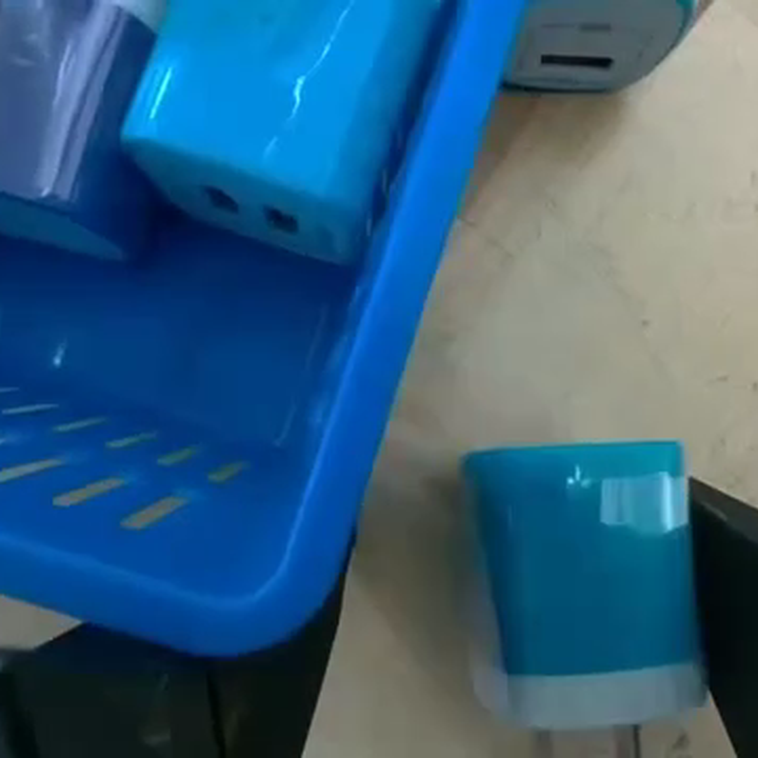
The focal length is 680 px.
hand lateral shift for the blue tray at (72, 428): Left by 6.0 cm.
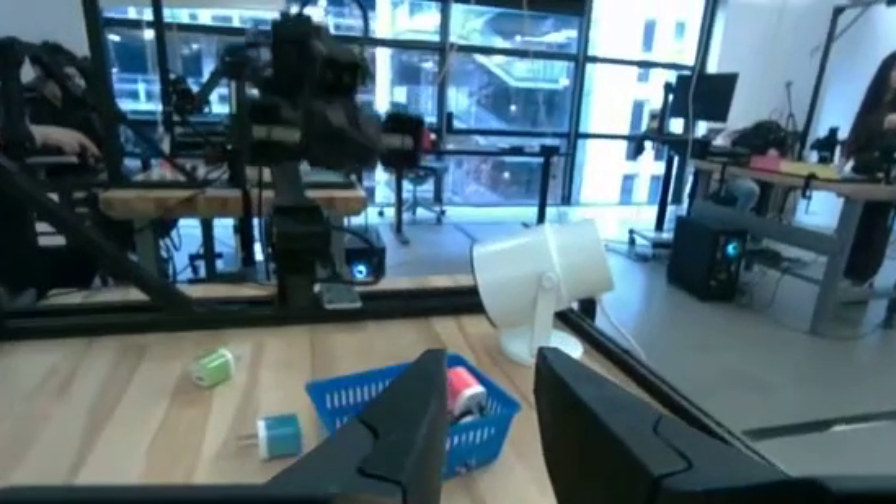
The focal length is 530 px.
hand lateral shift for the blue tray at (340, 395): Left by 10.8 cm.
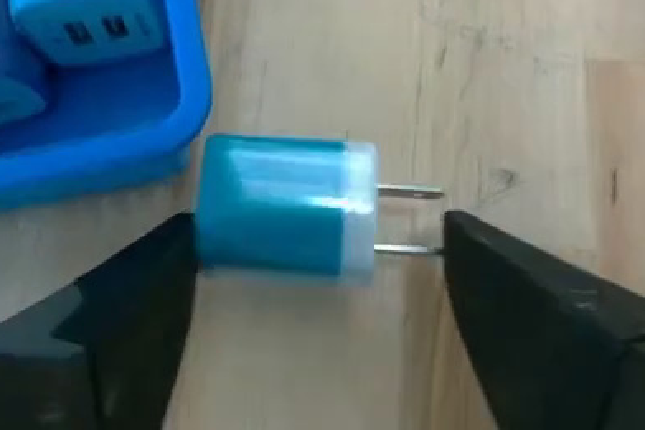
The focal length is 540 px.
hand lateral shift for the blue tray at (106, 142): Left by 3.6 cm.
